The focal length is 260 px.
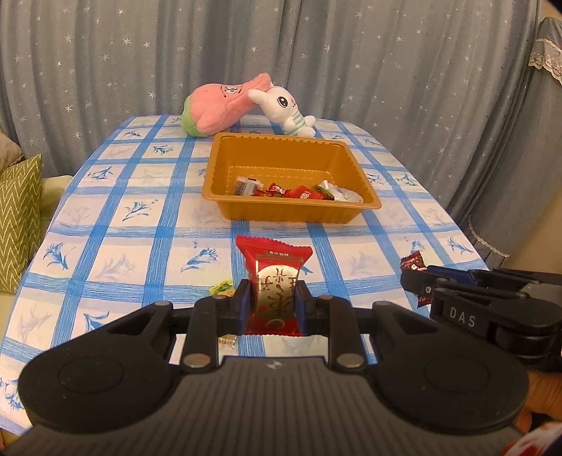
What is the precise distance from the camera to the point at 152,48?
618 mm

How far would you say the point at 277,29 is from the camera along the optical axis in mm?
630

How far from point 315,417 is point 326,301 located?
0.197 ft

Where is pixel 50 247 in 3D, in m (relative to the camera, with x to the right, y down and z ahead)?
(-0.353, 0.041, 0.299)

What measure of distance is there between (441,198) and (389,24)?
902mm

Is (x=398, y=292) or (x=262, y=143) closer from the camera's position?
(x=398, y=292)

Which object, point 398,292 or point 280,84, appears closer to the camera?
point 398,292

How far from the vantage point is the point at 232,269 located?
33.6 cm

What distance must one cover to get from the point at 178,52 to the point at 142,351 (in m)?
0.86

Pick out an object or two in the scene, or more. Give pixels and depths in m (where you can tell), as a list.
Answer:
- green cushion (18,218)
- white bunny plush (285,109): 0.577 m
- pink plush (218,109): 0.556 m
- bright red snack packet (274,277): 0.144 m
- orange tray (225,165)

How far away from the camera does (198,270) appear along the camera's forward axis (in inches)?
12.84

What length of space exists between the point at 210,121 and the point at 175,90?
1.128 feet

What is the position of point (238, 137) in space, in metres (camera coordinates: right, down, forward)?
(-0.070, -0.164, 0.491)

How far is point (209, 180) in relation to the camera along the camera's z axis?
0.37m

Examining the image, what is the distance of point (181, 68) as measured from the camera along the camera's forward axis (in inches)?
27.53

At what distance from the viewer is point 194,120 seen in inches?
22.16

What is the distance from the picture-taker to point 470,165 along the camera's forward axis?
3.585ft

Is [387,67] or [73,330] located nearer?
[73,330]
